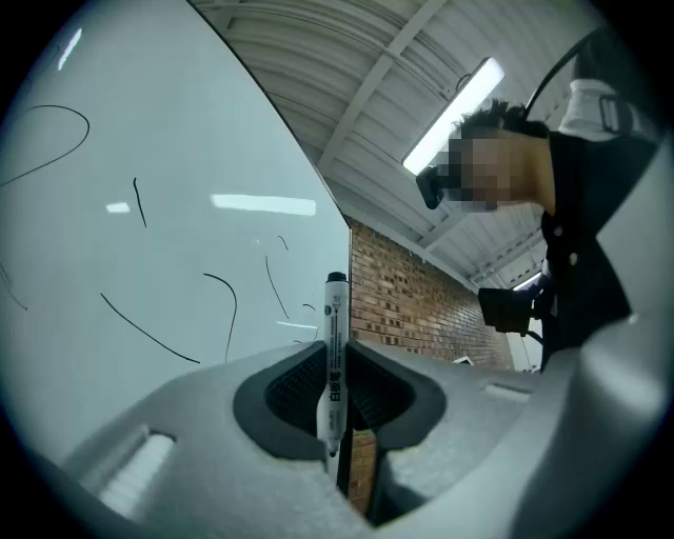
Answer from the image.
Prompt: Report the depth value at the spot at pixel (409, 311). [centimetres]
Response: 116.7

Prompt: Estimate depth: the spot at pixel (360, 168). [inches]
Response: 56.7

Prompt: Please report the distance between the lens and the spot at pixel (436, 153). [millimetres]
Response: 951

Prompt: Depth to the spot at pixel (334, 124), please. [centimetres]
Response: 111.5

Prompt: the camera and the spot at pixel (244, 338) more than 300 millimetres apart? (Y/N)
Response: N

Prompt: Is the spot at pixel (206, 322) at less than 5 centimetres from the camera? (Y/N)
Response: N

